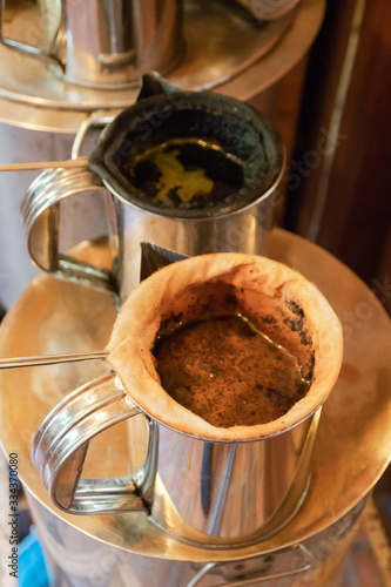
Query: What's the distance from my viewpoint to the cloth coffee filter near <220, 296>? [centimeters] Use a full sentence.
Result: The range from the camera to the cloth coffee filter near <220, 296> is 54.3 cm.
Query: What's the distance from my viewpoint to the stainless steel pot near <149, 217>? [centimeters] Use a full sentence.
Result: The range from the camera to the stainless steel pot near <149, 217> is 56.0 cm.
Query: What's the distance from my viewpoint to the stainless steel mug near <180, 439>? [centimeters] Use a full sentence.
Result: The range from the camera to the stainless steel mug near <180, 439> is 48.8 cm.
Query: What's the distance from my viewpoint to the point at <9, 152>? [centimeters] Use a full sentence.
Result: The range from the camera to the point at <9, 152> is 70.7 cm.
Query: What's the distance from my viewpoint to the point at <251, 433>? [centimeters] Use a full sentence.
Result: The range from the camera to the point at <251, 433> is 46.7 cm.
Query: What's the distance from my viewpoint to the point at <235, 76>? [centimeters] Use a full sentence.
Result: The range from the camera to the point at <235, 76> is 72.3 cm.
